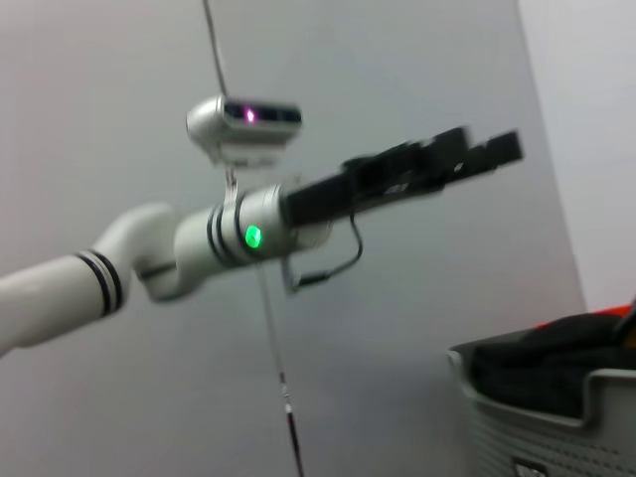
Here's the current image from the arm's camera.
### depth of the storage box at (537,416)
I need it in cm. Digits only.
44

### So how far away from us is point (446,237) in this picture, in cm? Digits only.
78

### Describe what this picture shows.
A white robot arm with black bands, a glowing green light, a camera mounted on it and a black gripper reaches across in front of a plain pale wall, with a grey basket of dark and red items at the lower right.

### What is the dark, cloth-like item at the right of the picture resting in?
It is in a grey plastic basket.

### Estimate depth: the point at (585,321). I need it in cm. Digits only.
53

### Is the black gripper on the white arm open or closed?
The gripper is seen from the side and blurred, so it's not clear whether it is open or closed.

